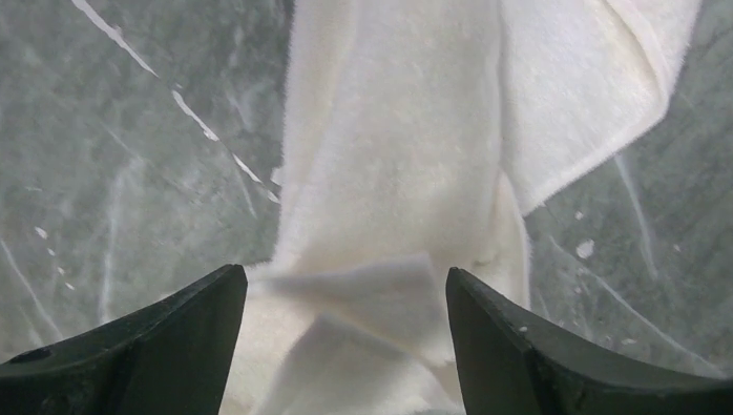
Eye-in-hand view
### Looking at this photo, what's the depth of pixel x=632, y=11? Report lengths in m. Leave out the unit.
0.175

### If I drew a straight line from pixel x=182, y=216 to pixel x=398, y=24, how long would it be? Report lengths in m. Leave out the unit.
0.134

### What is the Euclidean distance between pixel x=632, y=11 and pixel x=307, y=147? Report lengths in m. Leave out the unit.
0.138

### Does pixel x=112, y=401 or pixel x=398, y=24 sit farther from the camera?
pixel x=398, y=24

